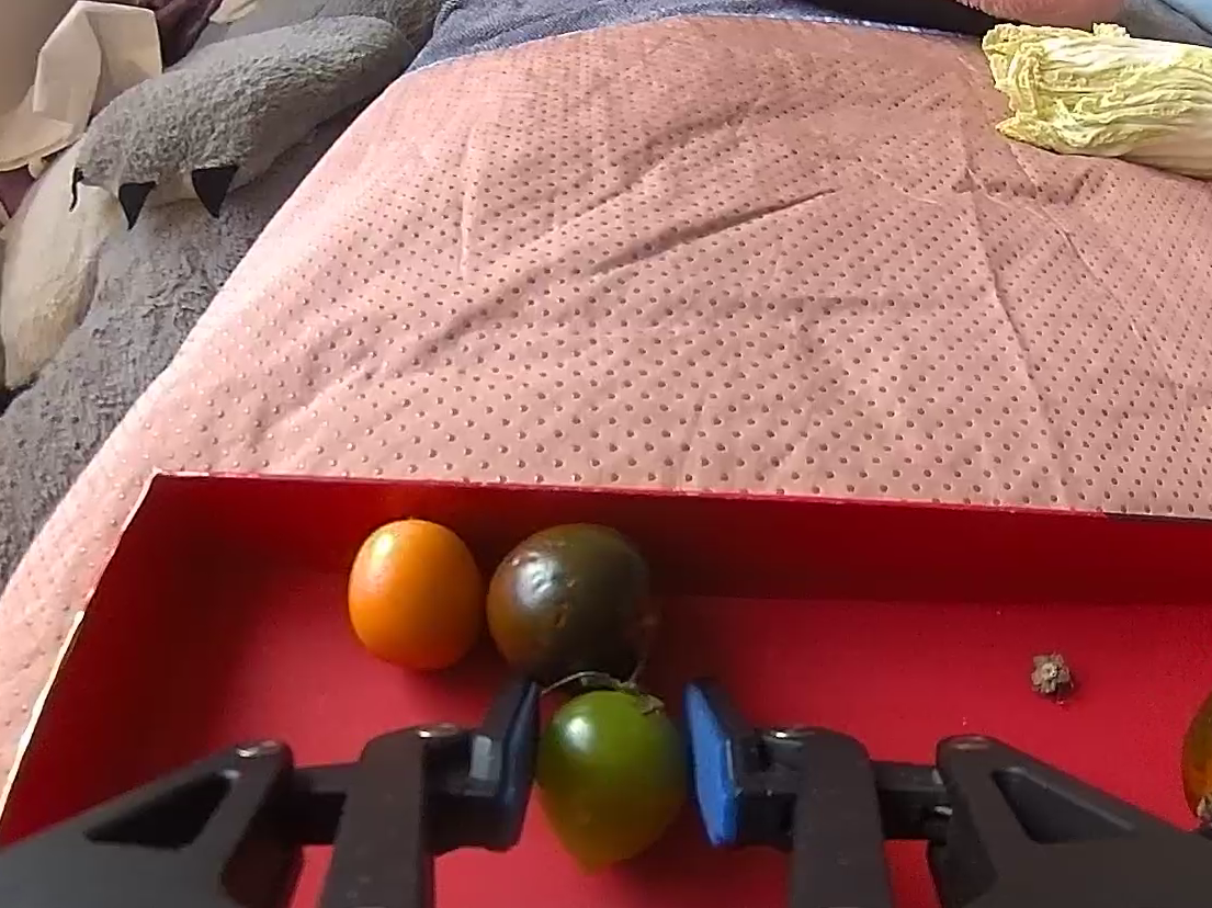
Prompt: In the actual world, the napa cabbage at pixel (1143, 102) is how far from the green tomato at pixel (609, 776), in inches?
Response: 16.5 in

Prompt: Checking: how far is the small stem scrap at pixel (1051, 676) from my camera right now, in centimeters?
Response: 17.3 cm

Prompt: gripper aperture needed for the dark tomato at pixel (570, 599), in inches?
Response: 1.3 in

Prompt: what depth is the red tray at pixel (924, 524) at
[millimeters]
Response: 176 mm

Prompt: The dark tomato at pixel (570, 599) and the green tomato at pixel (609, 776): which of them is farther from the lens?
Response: the dark tomato

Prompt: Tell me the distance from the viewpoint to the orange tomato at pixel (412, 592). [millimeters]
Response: 165 mm

